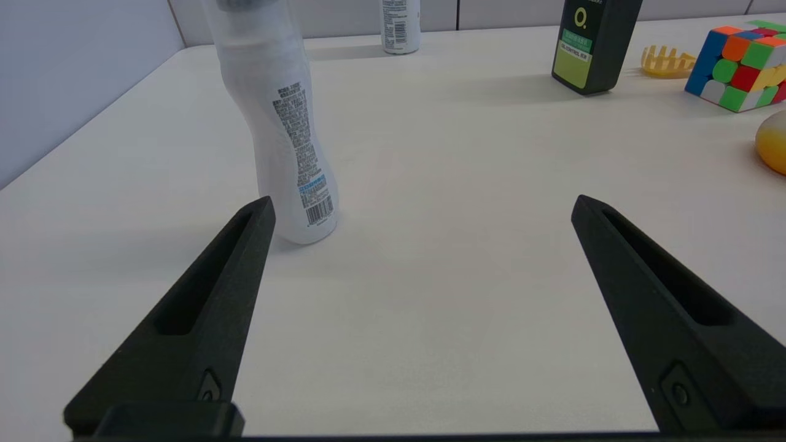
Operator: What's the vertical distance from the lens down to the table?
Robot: approximately 17.2 cm
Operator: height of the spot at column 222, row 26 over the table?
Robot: approximately 12.9 cm
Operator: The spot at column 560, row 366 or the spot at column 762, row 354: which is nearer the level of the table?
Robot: the spot at column 560, row 366
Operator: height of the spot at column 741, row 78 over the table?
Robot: approximately 2.7 cm
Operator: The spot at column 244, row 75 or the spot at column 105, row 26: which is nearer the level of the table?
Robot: the spot at column 105, row 26
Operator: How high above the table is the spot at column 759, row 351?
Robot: approximately 10.7 cm
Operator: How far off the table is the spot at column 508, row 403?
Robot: approximately 0.0 cm
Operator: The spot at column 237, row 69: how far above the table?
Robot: approximately 11.1 cm
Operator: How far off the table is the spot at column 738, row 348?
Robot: approximately 10.7 cm
